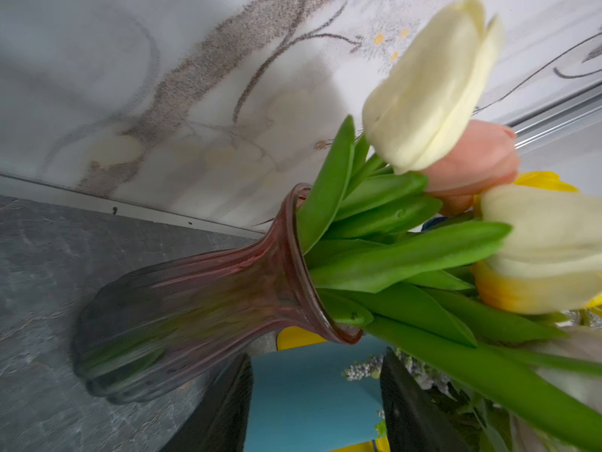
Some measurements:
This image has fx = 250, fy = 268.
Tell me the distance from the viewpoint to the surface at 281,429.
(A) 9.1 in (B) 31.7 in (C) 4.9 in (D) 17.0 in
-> A
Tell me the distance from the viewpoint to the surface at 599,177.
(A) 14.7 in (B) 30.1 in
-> A
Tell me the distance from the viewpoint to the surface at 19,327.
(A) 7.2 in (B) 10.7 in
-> A
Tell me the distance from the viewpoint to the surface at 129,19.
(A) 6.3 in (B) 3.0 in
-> A
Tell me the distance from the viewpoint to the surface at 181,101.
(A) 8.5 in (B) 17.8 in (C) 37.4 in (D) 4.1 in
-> A
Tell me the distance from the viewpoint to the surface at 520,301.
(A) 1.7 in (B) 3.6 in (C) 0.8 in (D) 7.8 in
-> B
